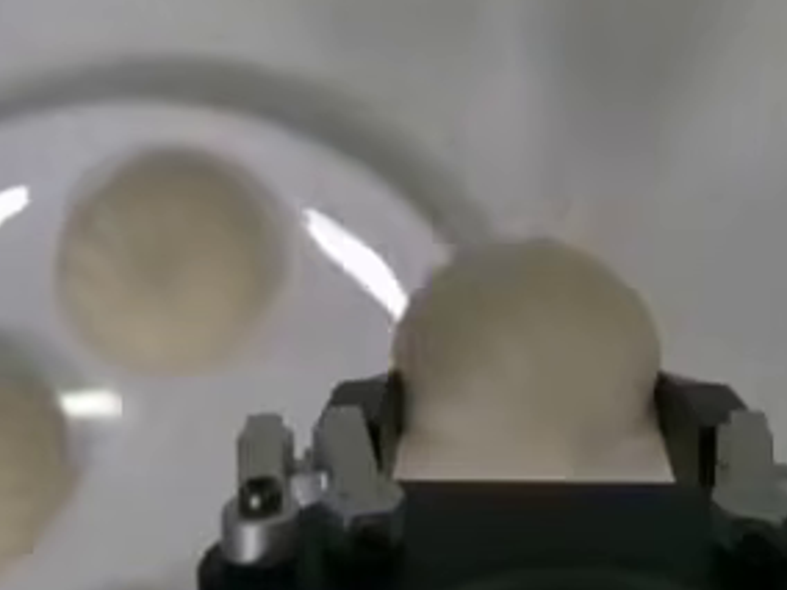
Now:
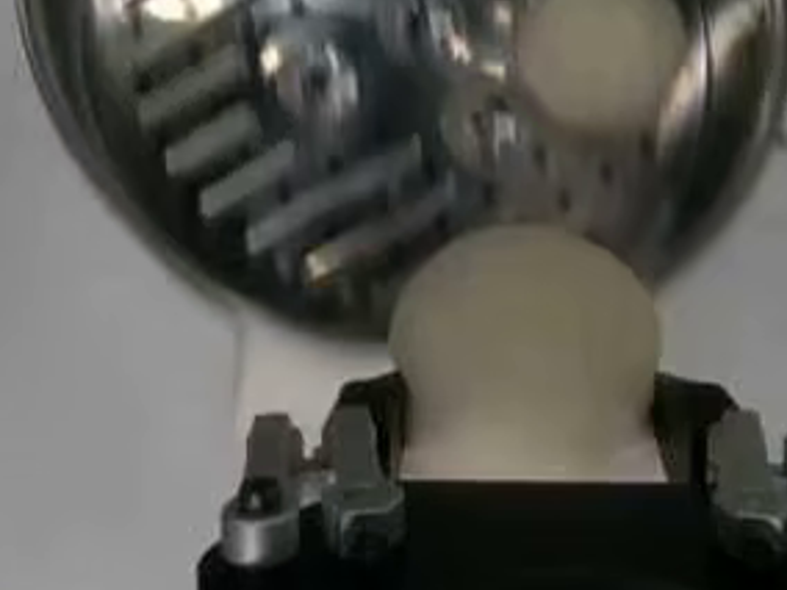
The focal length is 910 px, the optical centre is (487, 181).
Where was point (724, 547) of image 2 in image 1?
on the gripper
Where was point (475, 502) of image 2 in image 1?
on the gripper
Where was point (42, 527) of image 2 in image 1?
out of view
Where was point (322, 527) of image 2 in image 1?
on the gripper
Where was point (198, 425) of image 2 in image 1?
out of view
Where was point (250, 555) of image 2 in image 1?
on the gripper
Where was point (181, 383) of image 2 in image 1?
out of view
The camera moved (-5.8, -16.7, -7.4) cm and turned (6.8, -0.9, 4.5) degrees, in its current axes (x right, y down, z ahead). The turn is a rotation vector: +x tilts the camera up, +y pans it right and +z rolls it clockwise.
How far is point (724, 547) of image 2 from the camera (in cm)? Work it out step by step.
In image 1: it moves with the camera, so can't triangulate
Estimated depth ~ 14.7 cm
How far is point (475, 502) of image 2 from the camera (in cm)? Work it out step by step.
In image 1: it moves with the camera, so can't triangulate
Estimated depth ~ 16.1 cm
